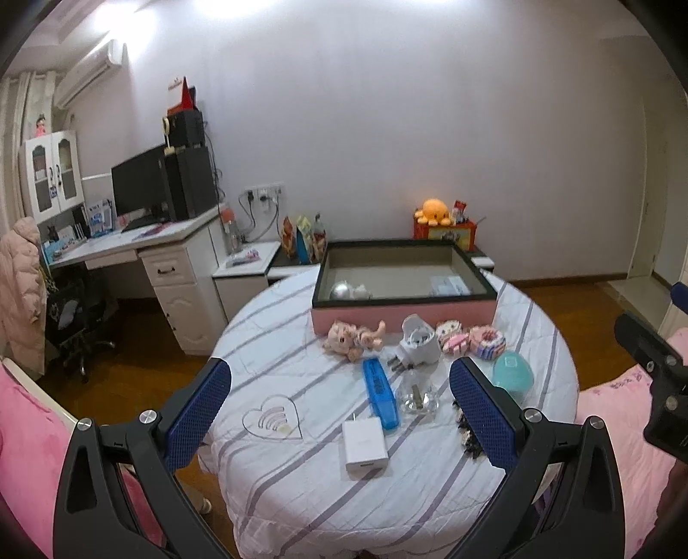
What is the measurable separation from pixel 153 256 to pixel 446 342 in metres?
1.253

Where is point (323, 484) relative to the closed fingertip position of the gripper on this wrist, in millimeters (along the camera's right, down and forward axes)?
(-13, 150, 61)

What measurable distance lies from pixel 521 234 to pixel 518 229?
0.049 meters

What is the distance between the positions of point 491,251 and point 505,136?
782mm

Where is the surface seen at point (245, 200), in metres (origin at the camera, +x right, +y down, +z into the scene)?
(-0.539, -0.485, 1.444)

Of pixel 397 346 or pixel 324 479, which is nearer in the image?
pixel 324 479

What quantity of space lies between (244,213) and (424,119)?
46.31 inches

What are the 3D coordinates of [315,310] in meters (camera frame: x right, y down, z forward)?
(-0.031, 0.038, 0.375)

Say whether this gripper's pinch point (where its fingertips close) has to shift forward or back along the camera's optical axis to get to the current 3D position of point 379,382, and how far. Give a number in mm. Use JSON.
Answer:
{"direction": "forward", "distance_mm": 158}

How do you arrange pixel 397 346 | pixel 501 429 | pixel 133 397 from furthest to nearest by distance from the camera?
pixel 133 397 → pixel 397 346 → pixel 501 429

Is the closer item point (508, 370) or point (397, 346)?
point (508, 370)

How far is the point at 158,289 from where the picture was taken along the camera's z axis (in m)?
1.121

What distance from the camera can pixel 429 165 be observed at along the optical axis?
4.391 ft

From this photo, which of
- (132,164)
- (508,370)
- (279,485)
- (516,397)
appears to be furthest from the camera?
(132,164)

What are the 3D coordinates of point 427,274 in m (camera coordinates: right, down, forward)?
(0.185, -0.019, 0.526)

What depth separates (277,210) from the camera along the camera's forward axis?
147.4 cm

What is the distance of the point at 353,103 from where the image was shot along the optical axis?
1.185 meters

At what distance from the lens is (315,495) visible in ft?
0.596

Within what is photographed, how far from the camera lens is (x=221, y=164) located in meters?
1.342

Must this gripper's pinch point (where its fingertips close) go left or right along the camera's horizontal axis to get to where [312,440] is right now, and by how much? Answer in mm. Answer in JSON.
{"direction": "left", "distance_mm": 25}

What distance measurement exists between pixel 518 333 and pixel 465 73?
1.537 meters

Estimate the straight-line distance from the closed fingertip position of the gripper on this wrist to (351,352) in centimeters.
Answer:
21.4

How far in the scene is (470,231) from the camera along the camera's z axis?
1.293m

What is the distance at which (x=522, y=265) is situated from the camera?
63.33 inches

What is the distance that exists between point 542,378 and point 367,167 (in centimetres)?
134.9

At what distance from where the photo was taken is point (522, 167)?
1284 mm

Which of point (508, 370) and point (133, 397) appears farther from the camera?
point (133, 397)
